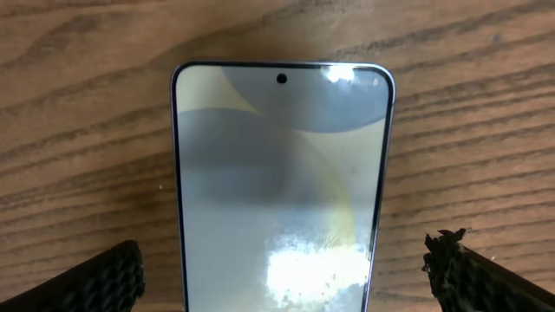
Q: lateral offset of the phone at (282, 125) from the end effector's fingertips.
0.2 cm to the right
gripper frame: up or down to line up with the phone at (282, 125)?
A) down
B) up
B
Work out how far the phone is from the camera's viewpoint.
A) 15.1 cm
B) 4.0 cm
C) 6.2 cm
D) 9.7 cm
D
